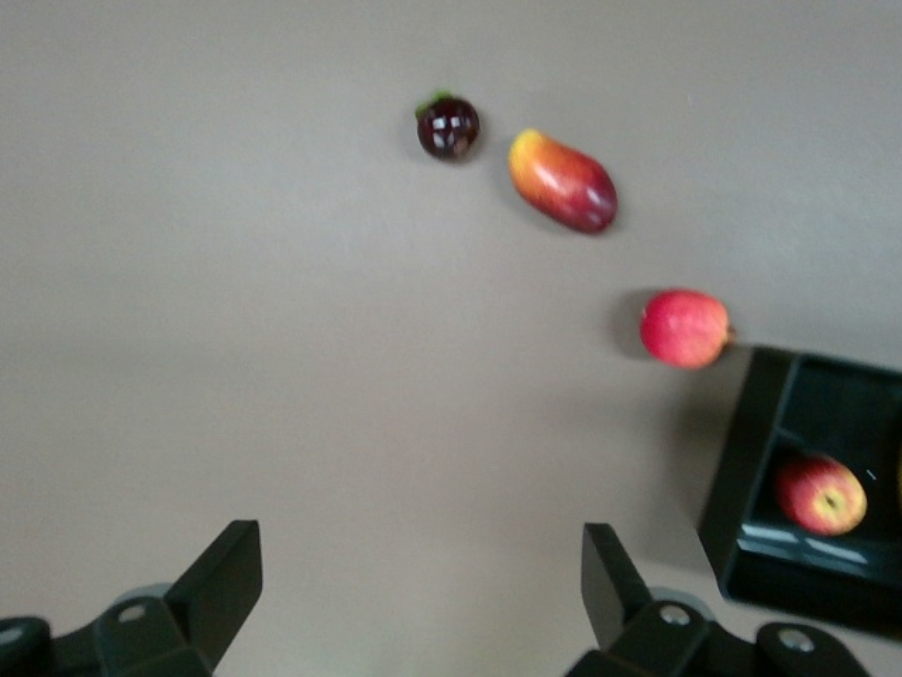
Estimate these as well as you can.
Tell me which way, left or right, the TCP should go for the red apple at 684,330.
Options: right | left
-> right
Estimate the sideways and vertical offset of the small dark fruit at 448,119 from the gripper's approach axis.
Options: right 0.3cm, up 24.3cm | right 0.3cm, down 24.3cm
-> right 0.3cm, up 24.3cm
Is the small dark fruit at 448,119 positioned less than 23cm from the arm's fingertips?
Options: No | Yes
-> No
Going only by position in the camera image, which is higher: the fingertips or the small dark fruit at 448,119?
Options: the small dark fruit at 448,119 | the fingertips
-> the small dark fruit at 448,119
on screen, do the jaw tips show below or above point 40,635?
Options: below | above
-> above
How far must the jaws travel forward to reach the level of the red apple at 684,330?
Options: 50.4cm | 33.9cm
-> 33.9cm
